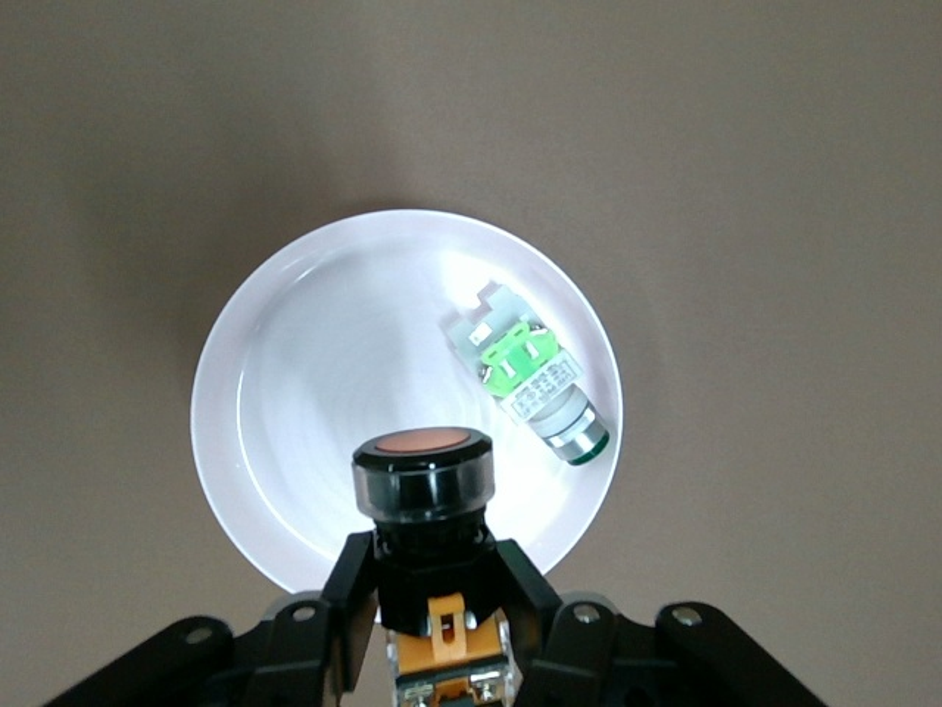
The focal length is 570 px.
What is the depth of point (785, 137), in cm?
25.8
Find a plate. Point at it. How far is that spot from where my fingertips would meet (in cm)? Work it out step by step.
Where the fingertips would meet: pixel (437, 563), depth ≈ 16.4 cm
Plate: pixel (328, 354), depth ≈ 24.9 cm
Forward = object depth − fingertip depth = 24.9 − 16.4 = 8.5 cm
Right of the fingertips ≈ -5.3 cm
Down from the fingertips ≈ -6.0 cm
Total distance = √(forward² + right² + down²) = √(8.5² + (-5.3)² + (-6.0)²) = 11.7 cm
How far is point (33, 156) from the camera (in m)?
0.224
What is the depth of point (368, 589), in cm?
14.6
